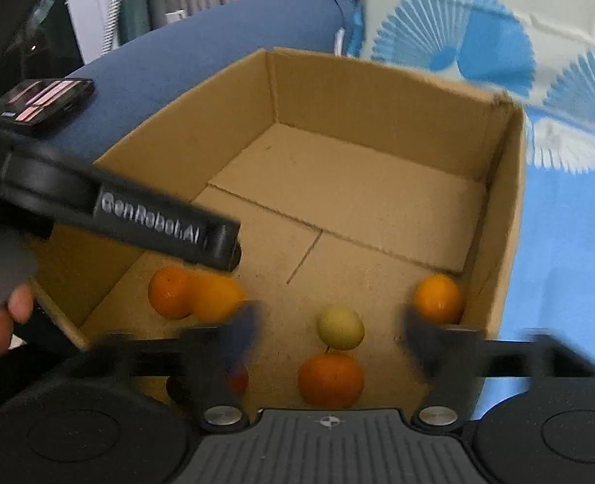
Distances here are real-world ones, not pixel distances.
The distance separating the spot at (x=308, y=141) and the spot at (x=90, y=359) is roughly thirty-seven centimetres.
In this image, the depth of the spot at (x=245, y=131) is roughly forty centimetres.
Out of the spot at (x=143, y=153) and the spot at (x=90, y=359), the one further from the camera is the spot at (x=143, y=153).
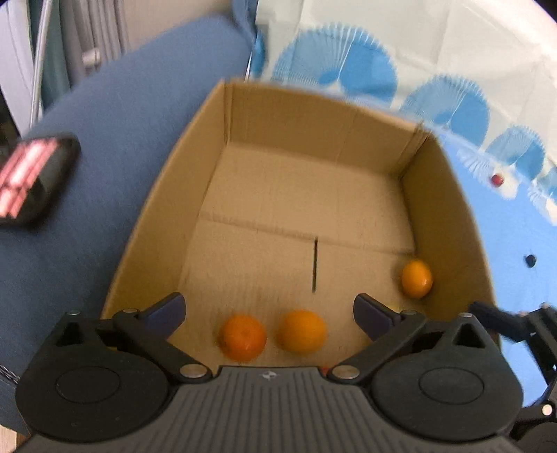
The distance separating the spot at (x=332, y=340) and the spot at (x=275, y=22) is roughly fifty-five centimetres.
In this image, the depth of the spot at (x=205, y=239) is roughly twenty-seven centimetres.
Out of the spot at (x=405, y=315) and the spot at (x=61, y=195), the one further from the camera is the spot at (x=61, y=195).
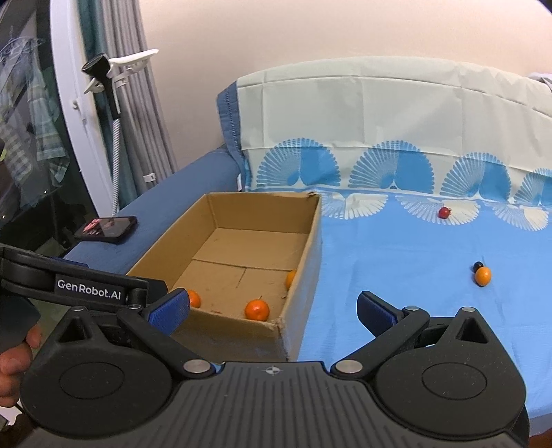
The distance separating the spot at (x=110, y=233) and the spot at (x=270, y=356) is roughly thirty-seven centimetres.
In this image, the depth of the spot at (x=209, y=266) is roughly fifty-four centimetres.
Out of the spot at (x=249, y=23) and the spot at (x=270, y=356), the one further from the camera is the spot at (x=249, y=23).
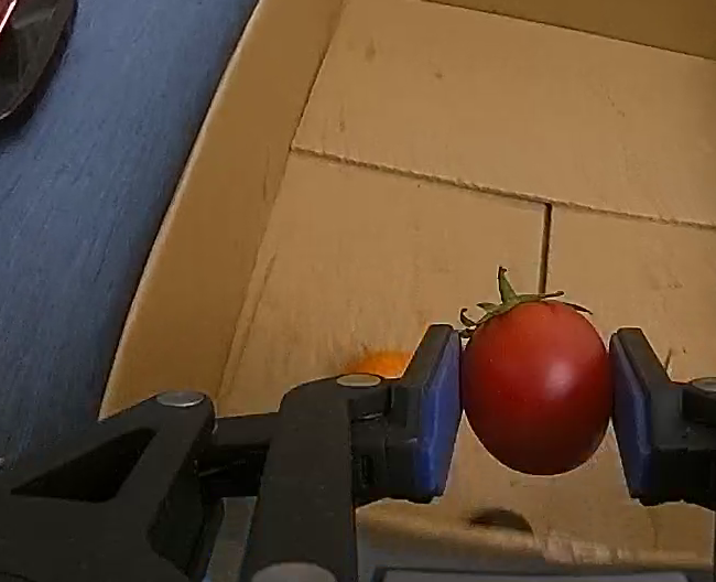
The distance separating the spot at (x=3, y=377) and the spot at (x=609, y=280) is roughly twenty-seven centimetres.
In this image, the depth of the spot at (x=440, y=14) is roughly forty-six centimetres.
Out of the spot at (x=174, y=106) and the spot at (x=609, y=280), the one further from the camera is the spot at (x=609, y=280).
